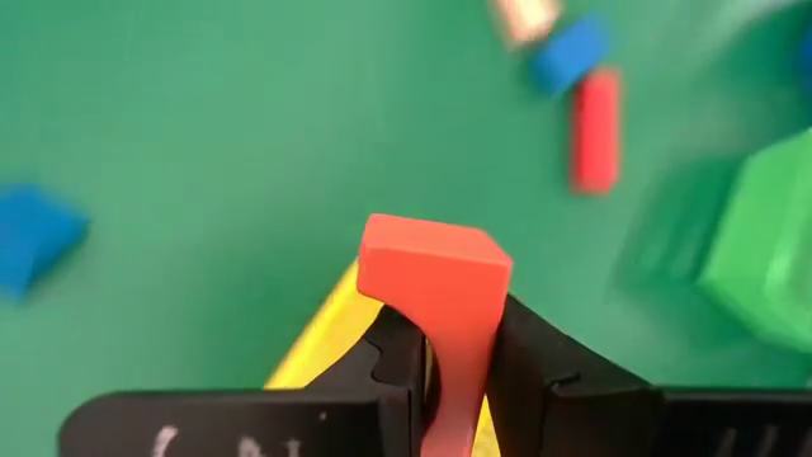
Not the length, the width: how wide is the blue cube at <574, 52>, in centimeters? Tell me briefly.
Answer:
The physical width of the blue cube at <574, 52> comes out to 3.1 cm.
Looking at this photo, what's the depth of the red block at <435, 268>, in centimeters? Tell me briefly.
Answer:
The red block at <435, 268> appears at a camera distance of 7.1 cm.
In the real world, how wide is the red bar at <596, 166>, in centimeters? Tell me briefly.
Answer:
A grasp on the red bar at <596, 166> requires a jaw opening of about 2.9 cm.
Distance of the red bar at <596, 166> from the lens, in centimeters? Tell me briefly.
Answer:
The camera is separated from the red bar at <596, 166> by 26.4 cm.
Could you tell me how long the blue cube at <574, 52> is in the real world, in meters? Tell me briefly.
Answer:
The true length of the blue cube at <574, 52>, not its pixel size, is 0.053 m.
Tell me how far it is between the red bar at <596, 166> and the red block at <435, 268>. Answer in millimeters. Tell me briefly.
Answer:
The distance from the red bar at <596, 166> to the red block at <435, 268> is 230 mm.
